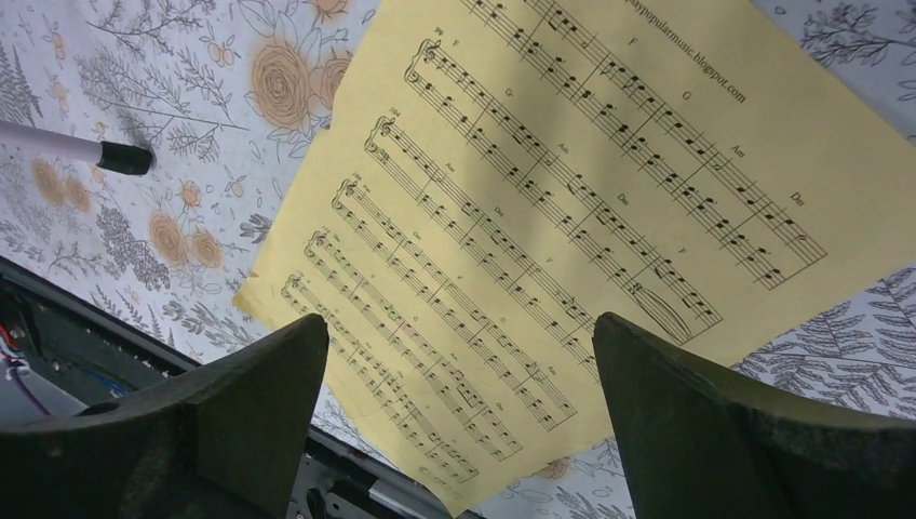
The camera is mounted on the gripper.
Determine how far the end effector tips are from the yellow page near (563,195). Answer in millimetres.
80 millimetres.
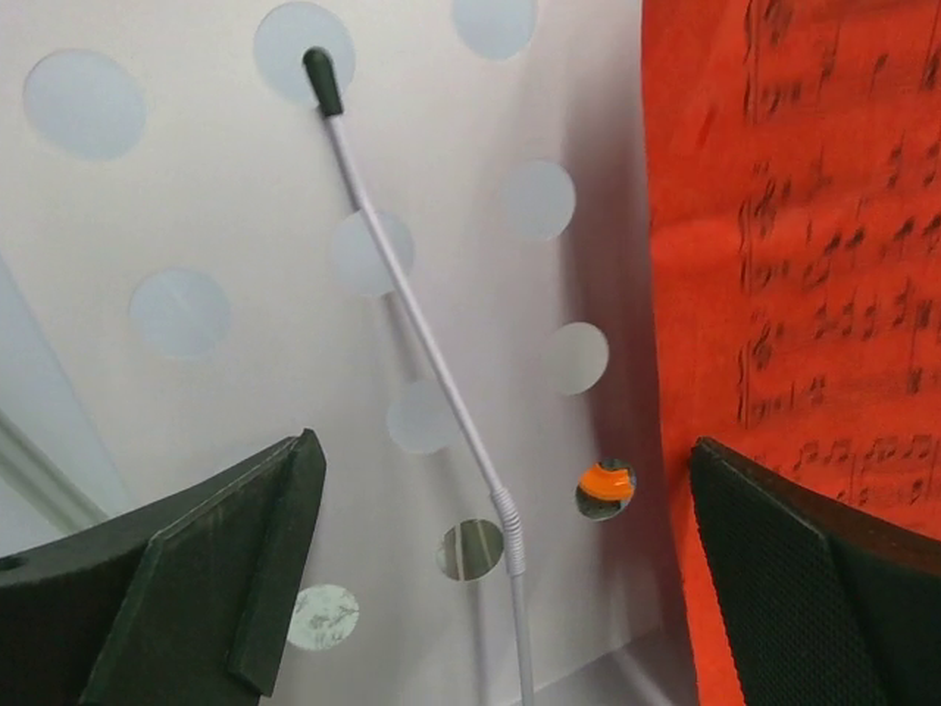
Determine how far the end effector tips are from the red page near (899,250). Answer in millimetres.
98 millimetres.
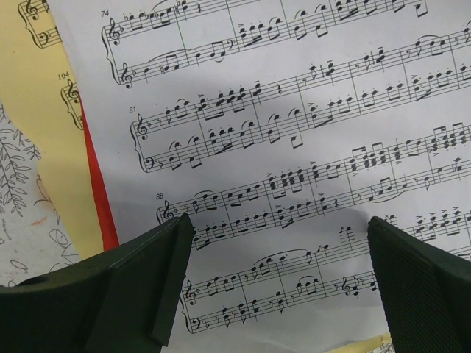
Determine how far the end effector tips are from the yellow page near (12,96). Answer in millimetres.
137 millimetres.
